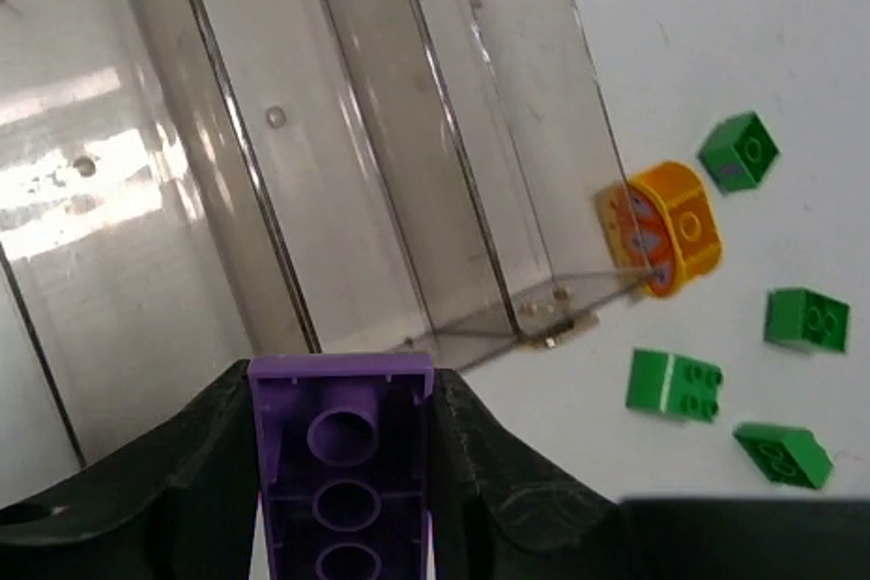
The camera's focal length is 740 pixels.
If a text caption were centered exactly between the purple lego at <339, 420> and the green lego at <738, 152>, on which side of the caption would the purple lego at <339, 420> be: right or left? Left.
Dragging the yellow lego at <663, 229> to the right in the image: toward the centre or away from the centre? Away from the centre.
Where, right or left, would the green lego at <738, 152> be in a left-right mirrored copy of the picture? Left.
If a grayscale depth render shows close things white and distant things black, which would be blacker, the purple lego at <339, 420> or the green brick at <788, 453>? The green brick.
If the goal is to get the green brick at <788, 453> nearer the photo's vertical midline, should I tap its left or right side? Right.
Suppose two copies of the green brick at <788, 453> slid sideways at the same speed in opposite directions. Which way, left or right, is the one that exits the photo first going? Right.
